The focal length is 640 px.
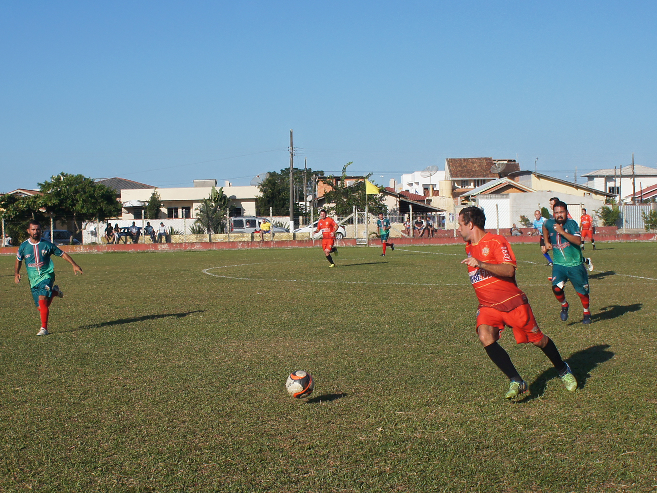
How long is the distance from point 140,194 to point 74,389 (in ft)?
220

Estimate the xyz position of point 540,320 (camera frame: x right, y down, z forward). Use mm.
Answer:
(3218, 1127, 9732)

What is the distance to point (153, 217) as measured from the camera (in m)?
65.8

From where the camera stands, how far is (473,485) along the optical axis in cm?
392

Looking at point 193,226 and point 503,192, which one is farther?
point 503,192

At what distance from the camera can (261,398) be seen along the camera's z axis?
5.79 m

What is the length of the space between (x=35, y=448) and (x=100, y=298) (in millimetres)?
9380

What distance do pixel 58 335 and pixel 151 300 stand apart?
389 cm

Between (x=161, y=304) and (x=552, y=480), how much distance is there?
9.71 metres

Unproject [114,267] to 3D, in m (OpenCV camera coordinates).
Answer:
(-7.97, 0.79, 23.57)

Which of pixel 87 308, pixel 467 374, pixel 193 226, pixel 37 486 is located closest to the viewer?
pixel 37 486

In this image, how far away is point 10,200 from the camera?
49.6 metres

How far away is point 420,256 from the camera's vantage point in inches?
1025

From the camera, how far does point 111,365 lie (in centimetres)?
726

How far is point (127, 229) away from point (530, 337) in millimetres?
38257

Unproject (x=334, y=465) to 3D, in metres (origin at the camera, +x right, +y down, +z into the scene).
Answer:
(0.04, 1.46, 4.24)

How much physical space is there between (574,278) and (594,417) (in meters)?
4.89

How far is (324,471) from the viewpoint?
13.6 ft

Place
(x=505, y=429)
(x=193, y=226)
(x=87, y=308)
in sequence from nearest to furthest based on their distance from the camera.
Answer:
(x=505, y=429) < (x=87, y=308) < (x=193, y=226)

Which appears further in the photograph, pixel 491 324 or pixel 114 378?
pixel 114 378

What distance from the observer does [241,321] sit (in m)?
10.1

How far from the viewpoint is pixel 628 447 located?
4.44m
